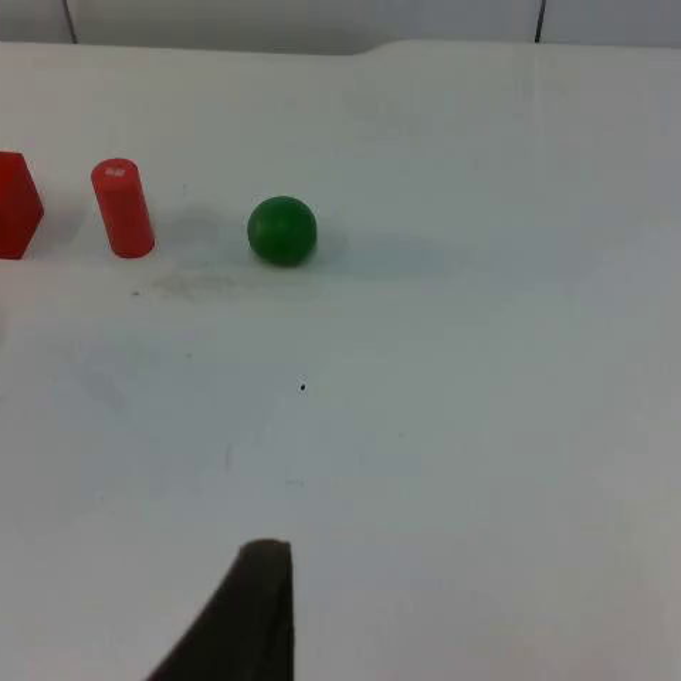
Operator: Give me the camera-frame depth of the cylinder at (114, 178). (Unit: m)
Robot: 0.524
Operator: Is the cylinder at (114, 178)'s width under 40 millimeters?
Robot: yes
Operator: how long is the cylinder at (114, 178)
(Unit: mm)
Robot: 64
